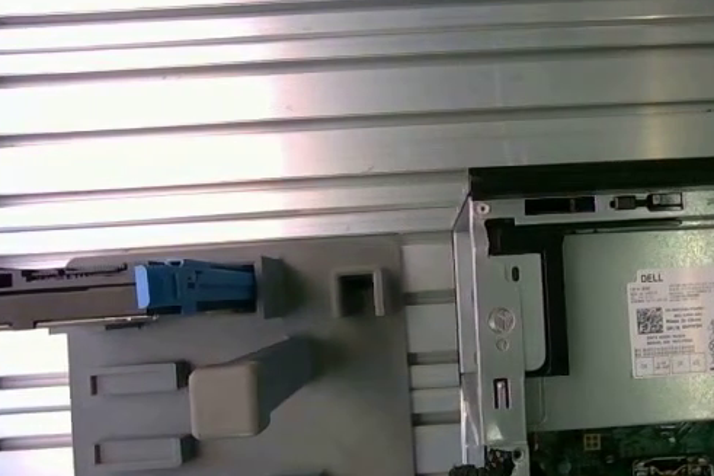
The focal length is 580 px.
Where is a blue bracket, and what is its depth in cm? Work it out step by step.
Position in the image: (186, 287)
Edge pixels: (194, 261), (194, 312)
Size in the image = 312 - 261 = 51 px
Actual size ≈ 2.3 cm
Distance = focal length × actual size / size in the image = 580 × 2.3 / 51 = 26.2 cm
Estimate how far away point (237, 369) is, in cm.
23.5
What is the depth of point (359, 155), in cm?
38.3
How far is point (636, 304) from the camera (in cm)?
22.4
